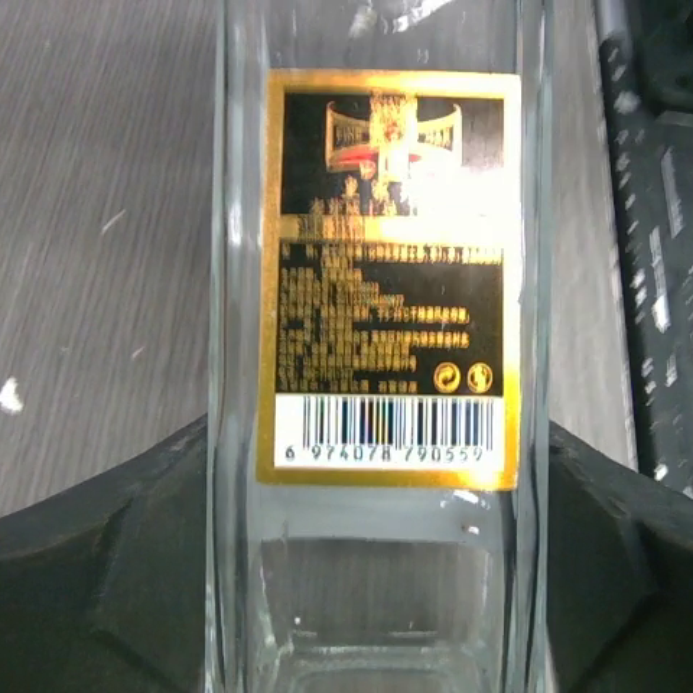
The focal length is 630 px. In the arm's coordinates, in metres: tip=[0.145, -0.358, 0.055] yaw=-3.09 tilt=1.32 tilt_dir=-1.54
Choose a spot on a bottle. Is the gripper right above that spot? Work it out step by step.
Bottle: pixel (381, 296)
Where the gripper would land: (377, 425)
Gap right in the picture ≈ -0.003 m
Gap up in the picture ≈ 0.006 m
Picture right, in the arm's axes = (cos(yaw), sin(yaw)) = (cos(-3.09), sin(-3.09)) = (-0.999, -0.052)
Picture up, in the arm's axes = (-sin(yaw), cos(yaw)) = (0.052, -0.999)
Move = gap right * picture right + gap up * picture up = -0.003 * (-0.999, -0.052) + 0.006 * (0.052, -0.999) = (0.003, -0.006) m
Goal = tip + move = (0.145, -0.358) + (0.003, -0.006) = (0.148, -0.364) m
Length of the move = sqrt(0.003^2 + (-0.006)^2) = 0.007 m
Lined up (within 0.02 m)? 0.007 < 0.02, so yes
